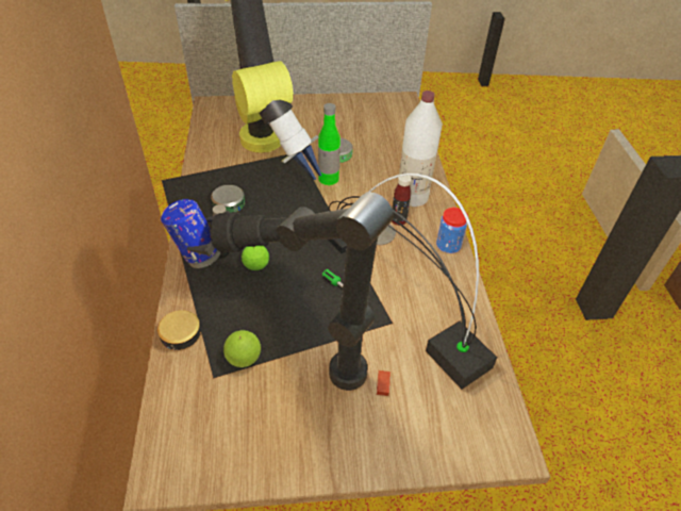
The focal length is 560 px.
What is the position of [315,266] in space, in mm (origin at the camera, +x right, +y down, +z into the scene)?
(-60, 27, 1337)

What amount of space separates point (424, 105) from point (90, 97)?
0.90 m

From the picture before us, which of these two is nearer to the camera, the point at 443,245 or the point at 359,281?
the point at 359,281

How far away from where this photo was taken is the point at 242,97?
1242 millimetres

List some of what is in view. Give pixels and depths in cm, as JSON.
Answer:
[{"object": "jar", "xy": [188, 231], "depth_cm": 109.7}, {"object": "bottle", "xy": [329, 148], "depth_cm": 146.0}]

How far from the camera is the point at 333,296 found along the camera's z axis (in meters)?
1.27

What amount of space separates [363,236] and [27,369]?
752 millimetres

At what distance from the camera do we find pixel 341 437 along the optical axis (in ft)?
3.42

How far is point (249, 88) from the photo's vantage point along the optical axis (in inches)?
47.41

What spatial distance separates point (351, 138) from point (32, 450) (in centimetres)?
115.5

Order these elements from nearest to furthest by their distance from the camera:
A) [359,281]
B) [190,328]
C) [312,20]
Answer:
[359,281] < [190,328] < [312,20]

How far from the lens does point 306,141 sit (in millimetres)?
1304

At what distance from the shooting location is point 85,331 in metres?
1.39

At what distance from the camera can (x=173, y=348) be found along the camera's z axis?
115.4 centimetres

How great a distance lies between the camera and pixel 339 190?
5.045 feet

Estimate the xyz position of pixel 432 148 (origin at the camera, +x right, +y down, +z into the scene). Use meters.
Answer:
(0.227, -0.263, 1.371)

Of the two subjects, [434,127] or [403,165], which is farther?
[403,165]

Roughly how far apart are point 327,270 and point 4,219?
2.150 ft
